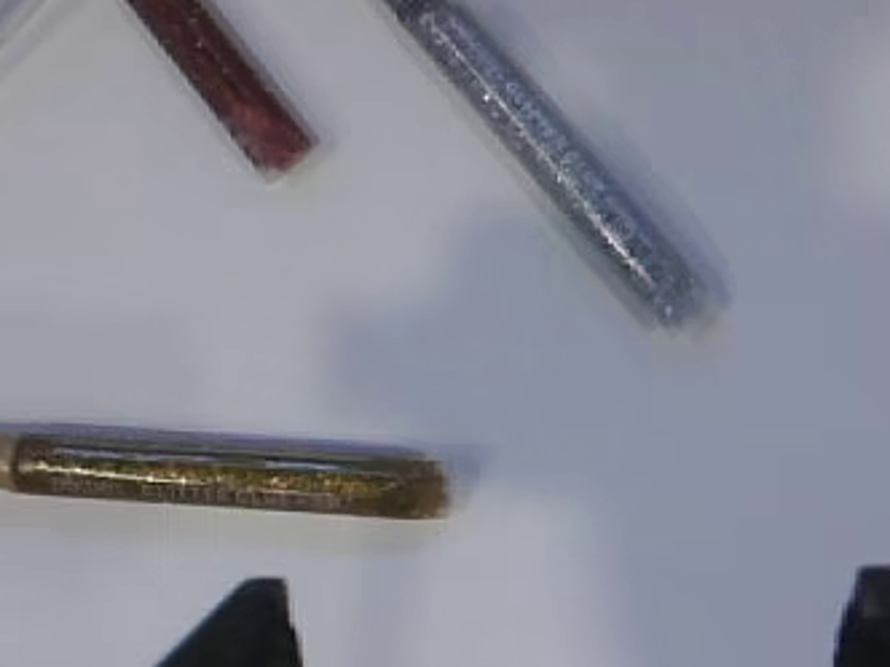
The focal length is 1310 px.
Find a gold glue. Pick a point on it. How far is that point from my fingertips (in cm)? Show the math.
Where the fingertips would meet: at (559, 610), depth ≈ 12.1 cm
Gold glue: at (164, 470), depth ≈ 29.6 cm
Ahead = object depth − fingertip depth = 29.6 − 12.1 = 17.5 cm
Right of the fingertips ≈ -9.0 cm
Down from the fingertips ≈ 0.5 cm
Total distance = √(ahead² + right² + down²) = √(17.5² + (-9.0)² + 0.5²) = 19.7 cm
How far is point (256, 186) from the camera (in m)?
0.31
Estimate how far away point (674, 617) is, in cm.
29.4
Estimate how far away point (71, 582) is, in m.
0.31
